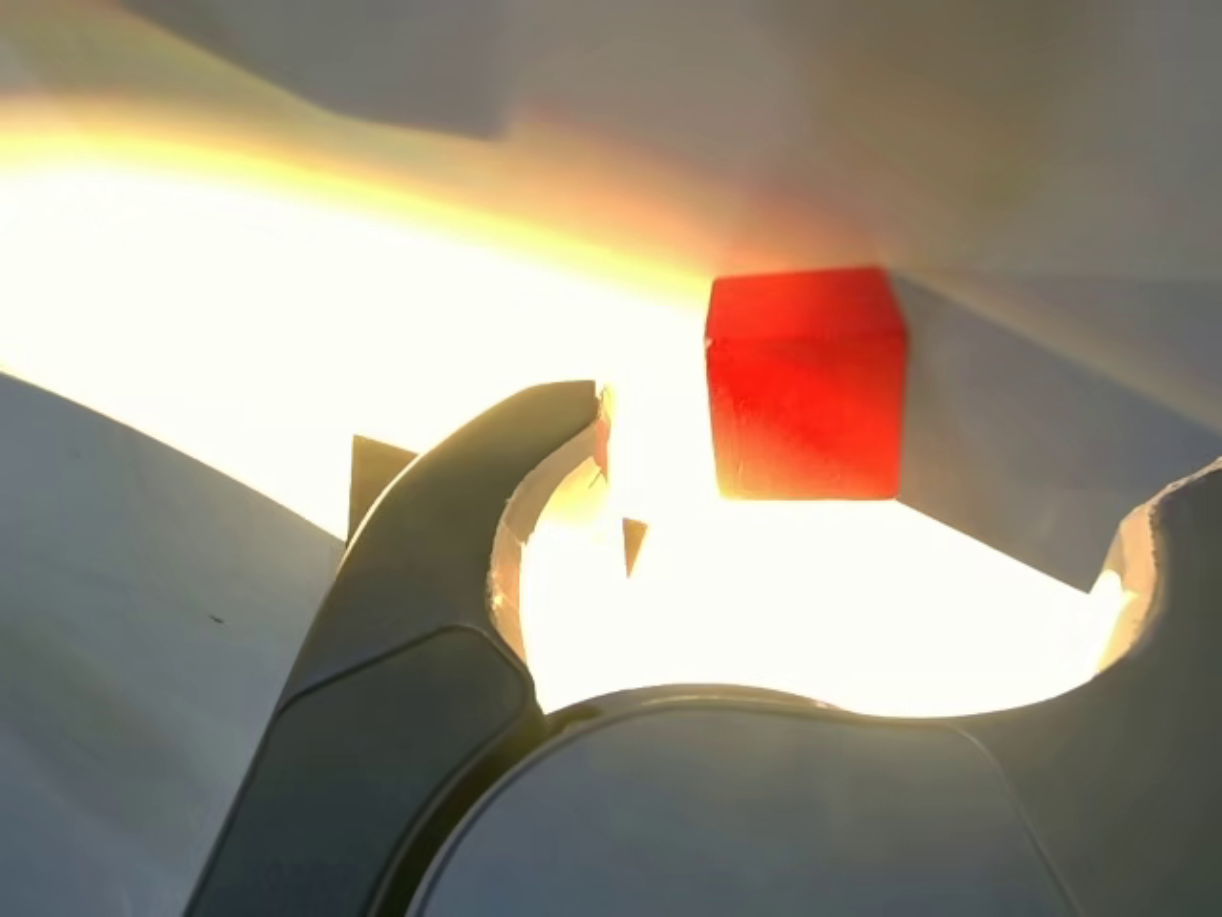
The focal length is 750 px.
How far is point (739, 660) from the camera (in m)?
0.249
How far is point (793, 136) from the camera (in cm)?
16.2
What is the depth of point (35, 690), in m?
0.347
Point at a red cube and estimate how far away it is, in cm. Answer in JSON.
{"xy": [804, 348], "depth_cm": 14.7}
